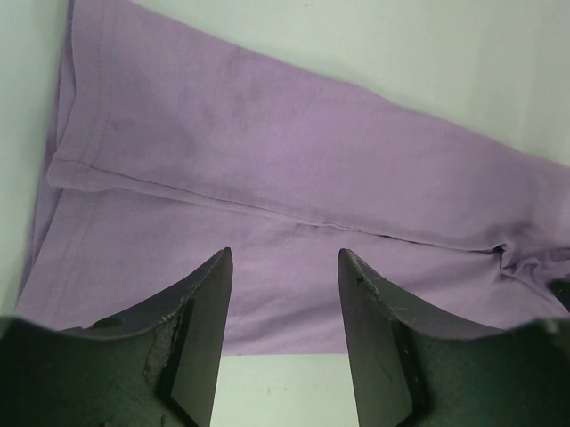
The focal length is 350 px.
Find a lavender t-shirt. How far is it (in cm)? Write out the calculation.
Pixel: (267, 151)
Opposite edges: (285, 354), (333, 79)
Size in the image = √((333 − 285)² + (354 − 79)²) = 279 px
Real size ≈ 22.3 cm
Distance from the camera = focal length × real size / size in the image = 350 × 22.3 / 279 = 28.0 cm
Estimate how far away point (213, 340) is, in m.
0.113
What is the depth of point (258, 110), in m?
0.253
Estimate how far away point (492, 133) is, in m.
0.353
